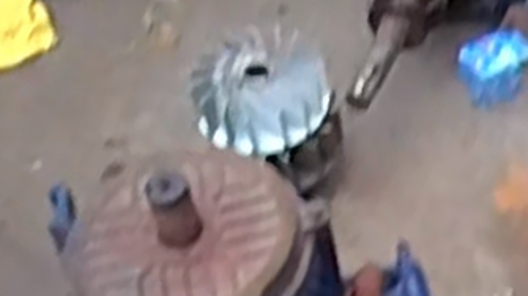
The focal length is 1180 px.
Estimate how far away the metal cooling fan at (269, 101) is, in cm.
115.7
